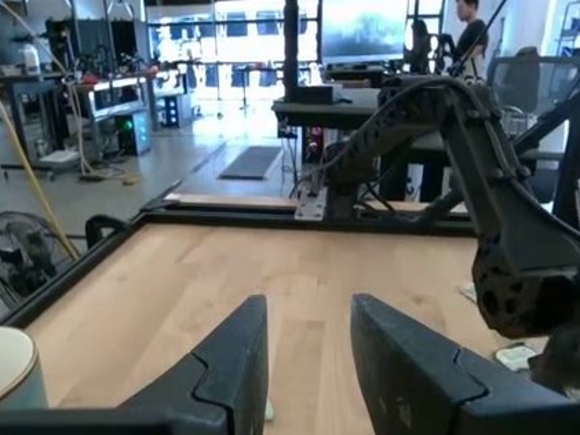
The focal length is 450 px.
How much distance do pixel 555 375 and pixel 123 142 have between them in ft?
17.22

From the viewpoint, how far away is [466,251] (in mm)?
710

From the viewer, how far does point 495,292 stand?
330mm

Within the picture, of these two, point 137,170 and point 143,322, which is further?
point 137,170

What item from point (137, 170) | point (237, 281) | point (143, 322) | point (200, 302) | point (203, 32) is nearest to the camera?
point (143, 322)

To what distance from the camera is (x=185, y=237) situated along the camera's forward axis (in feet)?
2.50

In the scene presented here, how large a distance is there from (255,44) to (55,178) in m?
2.55

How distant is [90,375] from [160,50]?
5244 millimetres

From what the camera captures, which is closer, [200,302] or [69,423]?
[69,423]

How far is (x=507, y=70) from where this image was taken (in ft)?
9.99

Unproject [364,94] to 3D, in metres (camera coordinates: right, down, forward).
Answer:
(0.223, -0.373, 1.376)

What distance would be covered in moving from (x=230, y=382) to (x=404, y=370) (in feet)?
0.10

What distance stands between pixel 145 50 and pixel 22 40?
1299 mm

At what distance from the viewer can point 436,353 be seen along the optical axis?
0.07m

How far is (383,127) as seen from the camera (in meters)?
0.51

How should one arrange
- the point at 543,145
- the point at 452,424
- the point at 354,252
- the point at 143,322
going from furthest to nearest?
1. the point at 543,145
2. the point at 354,252
3. the point at 143,322
4. the point at 452,424

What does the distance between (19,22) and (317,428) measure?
4.76 meters

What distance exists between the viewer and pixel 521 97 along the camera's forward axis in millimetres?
2997

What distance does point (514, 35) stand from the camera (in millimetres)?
4971

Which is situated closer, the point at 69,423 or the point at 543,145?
the point at 69,423

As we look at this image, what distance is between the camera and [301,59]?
4.696 ft

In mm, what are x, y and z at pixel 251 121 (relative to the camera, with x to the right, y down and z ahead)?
(-470, -1146, 5370)

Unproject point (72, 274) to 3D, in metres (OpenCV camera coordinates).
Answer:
(-0.307, 0.080, 0.608)
